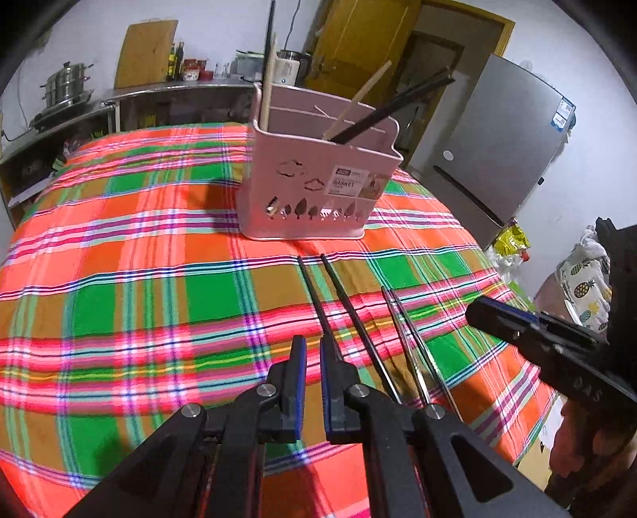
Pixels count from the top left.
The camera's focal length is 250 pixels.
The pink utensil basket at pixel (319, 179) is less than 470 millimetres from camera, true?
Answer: Yes
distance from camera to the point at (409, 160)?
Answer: 2808 millimetres
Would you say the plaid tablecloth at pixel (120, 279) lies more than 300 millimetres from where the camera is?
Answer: No
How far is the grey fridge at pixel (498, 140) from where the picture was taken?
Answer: 754 millimetres
